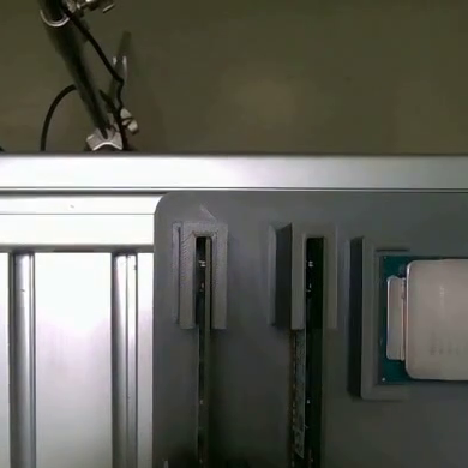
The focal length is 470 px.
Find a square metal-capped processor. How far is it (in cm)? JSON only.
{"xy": [460, 299], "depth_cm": 16.2}
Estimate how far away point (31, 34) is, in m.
1.051
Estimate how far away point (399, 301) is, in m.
0.163
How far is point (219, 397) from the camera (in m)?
0.173
